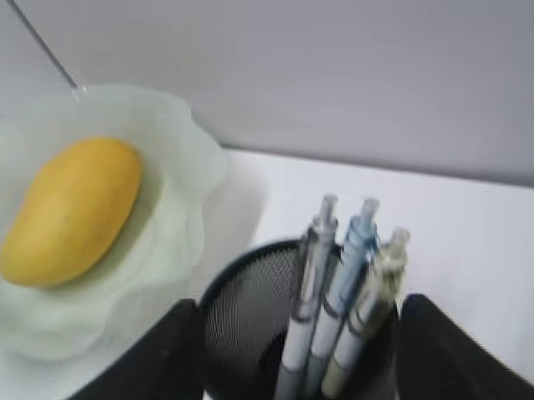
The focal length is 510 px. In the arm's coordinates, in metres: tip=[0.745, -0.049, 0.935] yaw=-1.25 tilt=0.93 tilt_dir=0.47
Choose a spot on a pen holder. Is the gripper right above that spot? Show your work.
Pen holder: pixel (245, 305)
Spot straight below the gripper: (341, 396)
Offset right in the picture ≈ -0.047 m
Offset up in the picture ≈ 0.047 m
Picture right, in the arm's axes = (cos(yaw), sin(yaw)) = (cos(-1.25), sin(-1.25)) = (0.315, -0.949)
Picture up, in the arm's axes = (-sin(yaw), cos(yaw)) = (0.949, 0.315)
Move = offset right × picture right + offset up × picture up = -0.047 × (0.315, -0.949) + 0.047 × (0.949, 0.315) = (0.030, 0.059) m
Target = tip + move = (0.745, -0.049) + (0.030, 0.059) = (0.775, 0.010) m
Length of the move = √(0.030² + 0.059²) = 0.066 m
Lined up (within 0.02 m)? 0.066 ≥ 0.02, so no
